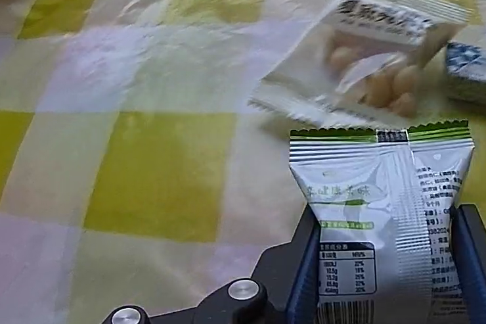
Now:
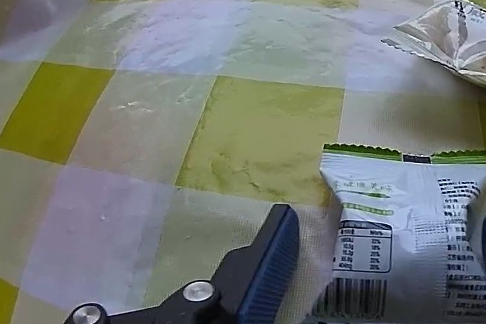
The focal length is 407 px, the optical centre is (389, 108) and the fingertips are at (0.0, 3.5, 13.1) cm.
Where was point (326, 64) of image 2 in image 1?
[220, 87]
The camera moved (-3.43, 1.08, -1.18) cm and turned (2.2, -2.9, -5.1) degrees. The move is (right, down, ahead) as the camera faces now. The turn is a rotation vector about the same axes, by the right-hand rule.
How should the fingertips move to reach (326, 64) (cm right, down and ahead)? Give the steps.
Same point in image 1: (220, 87)
Lens distortion: too large to triangulate
Estimated depth ~ 17.8 cm
Right of the camera = (x - centre x) * depth / focal length = (326 - 389) * 17.8 / 407 = -2.8 cm
Down from the camera = (y - centre y) * depth / focal length = (64 - 108) * 17.8 / 407 = -1.9 cm
Offset = (right, down, depth) - fingertips = (-2.8, -1.9, 17.8) - (0.0, 3.5, 13.1) = (-2.8, -5.4, 4.7) cm
Between the fingers? no
